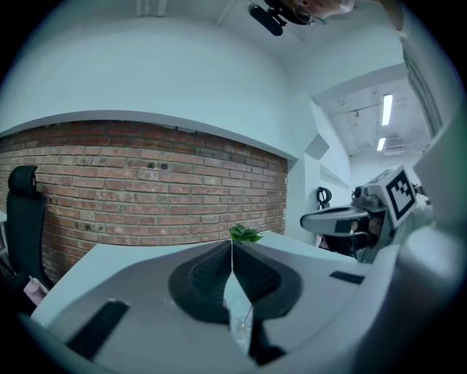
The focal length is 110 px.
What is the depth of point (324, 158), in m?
1.25
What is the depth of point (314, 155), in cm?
99.3
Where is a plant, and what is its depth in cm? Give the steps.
Location: (238, 233)
Edge pixels: (229, 231), (259, 235)
Apparent size = √((259 − 229)² + (235 − 231)²) = 30 px
Physical size ≈ 14.0 cm
Depth = focal length × physical size ÷ apparent size = 110 × 14.0 ÷ 30 = 51.3 cm
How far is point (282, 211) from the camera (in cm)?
100.5
